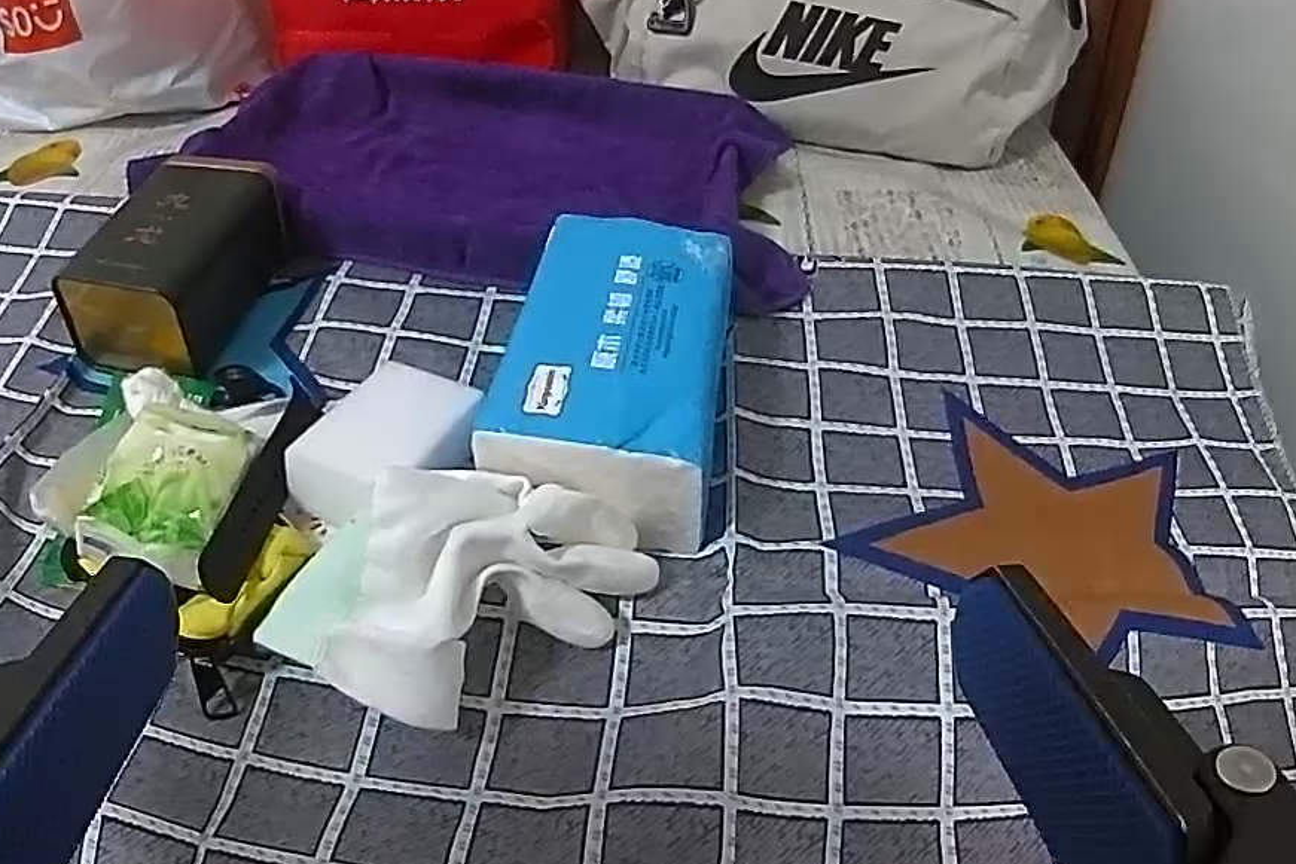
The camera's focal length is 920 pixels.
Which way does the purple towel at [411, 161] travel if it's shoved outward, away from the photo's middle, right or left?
Left.
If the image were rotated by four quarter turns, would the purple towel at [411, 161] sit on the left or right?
Left.
